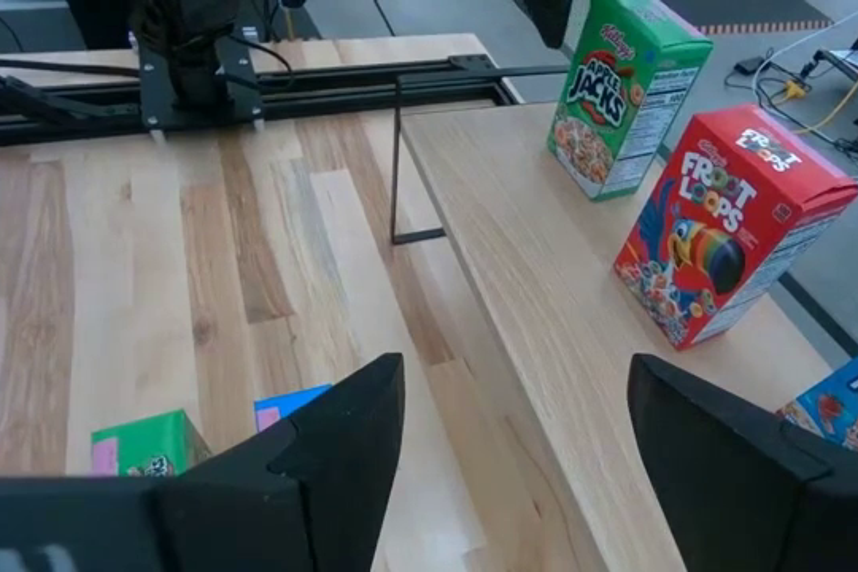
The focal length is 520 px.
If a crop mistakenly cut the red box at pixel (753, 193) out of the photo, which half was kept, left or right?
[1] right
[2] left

2

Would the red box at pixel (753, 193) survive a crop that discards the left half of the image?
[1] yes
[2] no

1

